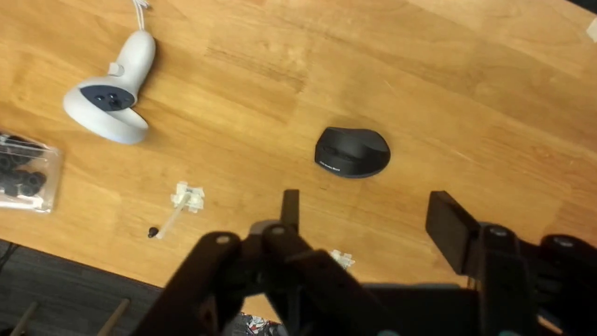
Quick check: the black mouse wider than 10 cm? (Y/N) N
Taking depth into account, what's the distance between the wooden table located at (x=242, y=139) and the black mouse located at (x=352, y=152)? around 15 cm
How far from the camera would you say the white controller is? around 42 cm
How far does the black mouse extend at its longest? around 10 cm
